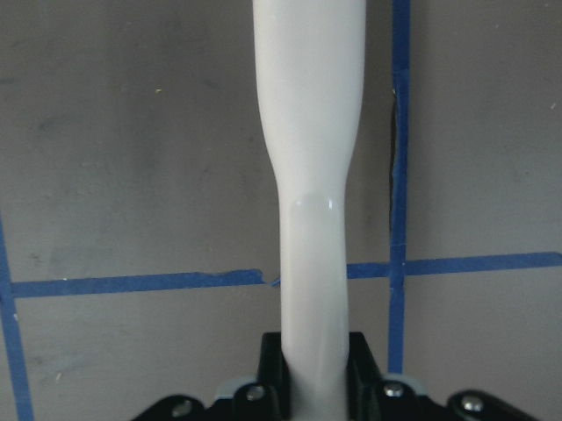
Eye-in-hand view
1. How far does the camera sit from the point at x=399, y=190?
Depth: 24.3 centimeters.
2. What's the camera depth reading for the point at x=415, y=17?
It's roughly 22.3 centimeters from the lens.
3. How far into the scene is the point at x=380, y=267, counting from the camera?
Maybe 25.3 centimeters.
4. What is the depth value of the point at x=249, y=216?
The point at x=249, y=216 sits about 24.2 centimeters away.
